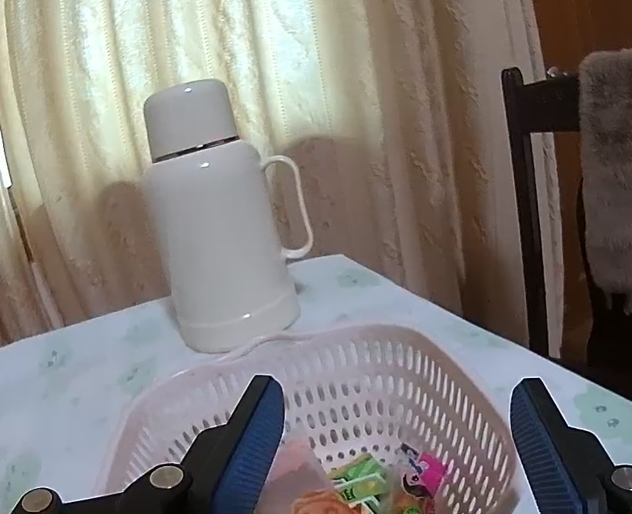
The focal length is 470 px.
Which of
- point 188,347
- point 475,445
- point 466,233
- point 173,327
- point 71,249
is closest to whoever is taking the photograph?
point 475,445

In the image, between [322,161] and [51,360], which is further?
[322,161]

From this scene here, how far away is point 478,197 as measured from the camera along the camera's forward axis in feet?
3.812

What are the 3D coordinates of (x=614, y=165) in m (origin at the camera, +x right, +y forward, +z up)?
(0.416, 0.555, 0.133)

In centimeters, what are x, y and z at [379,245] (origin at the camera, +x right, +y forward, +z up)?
(15.5, 113.8, 2.9)

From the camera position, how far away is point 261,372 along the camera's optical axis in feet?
0.831

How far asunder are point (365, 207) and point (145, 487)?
1061 mm

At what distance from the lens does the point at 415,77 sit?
3.356ft

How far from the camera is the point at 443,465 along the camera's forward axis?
19.8 cm

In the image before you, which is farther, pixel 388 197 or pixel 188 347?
pixel 388 197

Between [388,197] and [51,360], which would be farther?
[388,197]

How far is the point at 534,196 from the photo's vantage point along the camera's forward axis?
747mm

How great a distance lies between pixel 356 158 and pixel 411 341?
88.3cm

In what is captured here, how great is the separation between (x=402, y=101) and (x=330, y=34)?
0.235 metres

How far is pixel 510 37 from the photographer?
1012mm

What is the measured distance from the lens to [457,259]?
4.077 ft

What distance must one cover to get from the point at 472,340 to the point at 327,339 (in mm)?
150

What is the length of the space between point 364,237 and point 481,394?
3.177 feet

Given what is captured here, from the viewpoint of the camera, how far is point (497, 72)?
3.379 ft

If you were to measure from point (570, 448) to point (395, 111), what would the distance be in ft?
3.465

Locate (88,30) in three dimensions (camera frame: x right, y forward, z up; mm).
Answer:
(-510, 839, 478)

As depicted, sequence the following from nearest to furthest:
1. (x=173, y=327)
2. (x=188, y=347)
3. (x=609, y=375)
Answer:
1. (x=188, y=347)
2. (x=173, y=327)
3. (x=609, y=375)

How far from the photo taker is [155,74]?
0.863m
